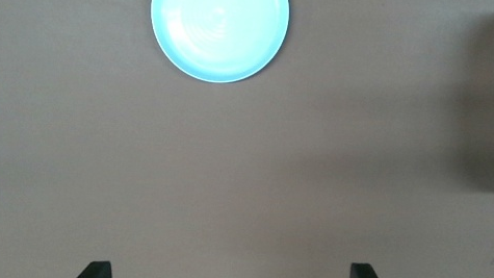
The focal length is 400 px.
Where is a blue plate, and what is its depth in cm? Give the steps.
Position in the image: (218, 1)
Opposite edges: (151, 10), (288, 10)
Size in pixels = 288 - 151 = 137 px
Physical size ≈ 18.6 cm
Distance from the camera = focal length × physical size / size in pixels = 400 × 18.6 / 137 = 54.3 cm
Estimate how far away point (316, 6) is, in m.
0.552
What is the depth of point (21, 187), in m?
0.612
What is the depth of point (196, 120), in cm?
58.6
